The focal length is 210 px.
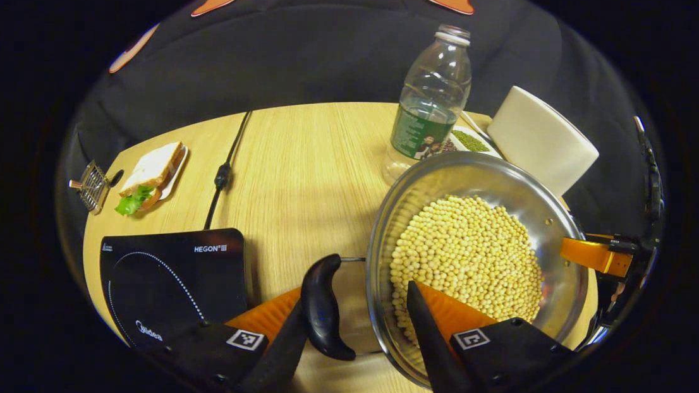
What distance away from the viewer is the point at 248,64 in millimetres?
270

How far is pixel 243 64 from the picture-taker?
267mm

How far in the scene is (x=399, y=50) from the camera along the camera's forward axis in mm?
274

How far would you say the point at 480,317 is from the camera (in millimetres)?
75
